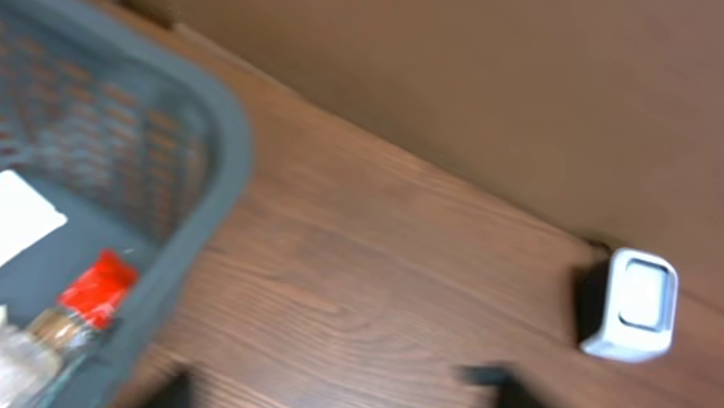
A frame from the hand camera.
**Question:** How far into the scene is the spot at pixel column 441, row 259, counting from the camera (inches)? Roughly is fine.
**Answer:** About 24in.

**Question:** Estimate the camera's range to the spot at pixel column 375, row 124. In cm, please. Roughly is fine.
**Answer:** Its depth is about 68cm.

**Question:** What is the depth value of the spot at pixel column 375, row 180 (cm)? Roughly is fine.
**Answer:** Around 64cm.

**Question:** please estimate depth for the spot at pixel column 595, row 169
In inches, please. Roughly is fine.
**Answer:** I'd estimate 24in.

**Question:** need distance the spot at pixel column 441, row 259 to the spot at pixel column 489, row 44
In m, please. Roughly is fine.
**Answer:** It's about 0.26m.

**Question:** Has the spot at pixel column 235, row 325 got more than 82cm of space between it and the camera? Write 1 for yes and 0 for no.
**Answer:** 0

